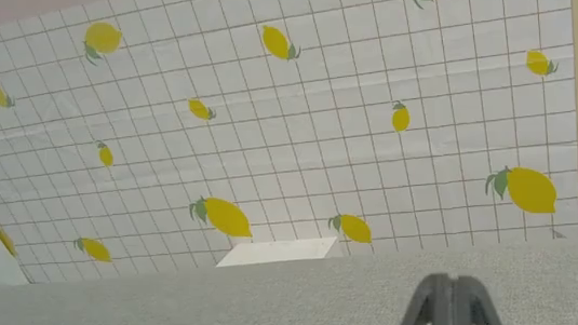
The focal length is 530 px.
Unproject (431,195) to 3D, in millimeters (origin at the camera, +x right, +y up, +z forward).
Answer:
(246, -55, 919)

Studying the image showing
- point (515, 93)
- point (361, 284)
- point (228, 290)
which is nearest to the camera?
point (361, 284)

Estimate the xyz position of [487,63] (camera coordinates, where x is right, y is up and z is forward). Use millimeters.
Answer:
(302, 157, 807)

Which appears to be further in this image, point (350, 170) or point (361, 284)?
point (350, 170)

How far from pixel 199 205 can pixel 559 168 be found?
685mm

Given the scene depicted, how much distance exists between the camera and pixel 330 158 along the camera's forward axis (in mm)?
974

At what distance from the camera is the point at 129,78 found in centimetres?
107.2

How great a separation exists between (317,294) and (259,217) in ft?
2.23

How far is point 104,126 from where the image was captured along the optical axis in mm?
1135

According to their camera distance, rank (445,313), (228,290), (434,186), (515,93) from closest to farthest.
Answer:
(445,313) → (228,290) → (515,93) → (434,186)

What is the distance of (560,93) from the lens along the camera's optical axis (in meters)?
0.77

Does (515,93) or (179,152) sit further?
(179,152)

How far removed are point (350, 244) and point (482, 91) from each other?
15.06 inches

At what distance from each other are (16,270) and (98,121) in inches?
19.61

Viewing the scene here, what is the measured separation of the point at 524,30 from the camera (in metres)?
0.77

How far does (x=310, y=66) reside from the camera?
92.9 cm

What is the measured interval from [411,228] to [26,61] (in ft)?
2.49

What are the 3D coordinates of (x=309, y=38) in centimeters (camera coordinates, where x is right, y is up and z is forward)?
(3.8, 19.7, 91.4)

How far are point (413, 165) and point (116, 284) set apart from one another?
53.1cm

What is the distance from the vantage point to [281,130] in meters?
0.99

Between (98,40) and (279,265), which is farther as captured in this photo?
(98,40)

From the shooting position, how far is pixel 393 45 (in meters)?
0.86

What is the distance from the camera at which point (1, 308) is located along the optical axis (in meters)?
0.57
